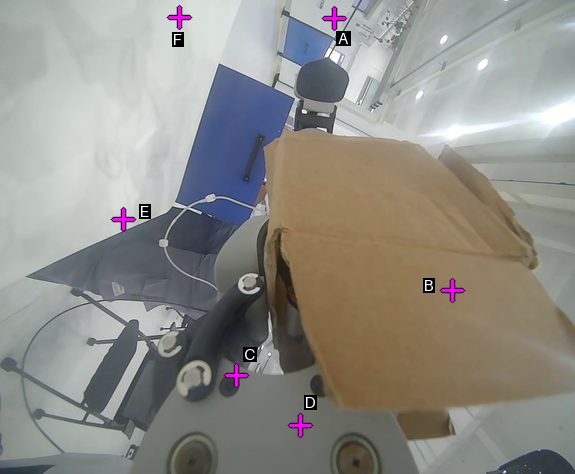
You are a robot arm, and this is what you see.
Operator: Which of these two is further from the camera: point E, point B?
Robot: Point E.
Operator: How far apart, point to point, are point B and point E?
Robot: 0.41 m.
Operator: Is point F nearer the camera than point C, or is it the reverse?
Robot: Point C.
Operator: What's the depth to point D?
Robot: 0.05 m.
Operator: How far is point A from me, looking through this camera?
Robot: 3.44 m.
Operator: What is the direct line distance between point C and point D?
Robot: 0.02 m.
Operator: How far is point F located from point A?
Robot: 4.82 m.
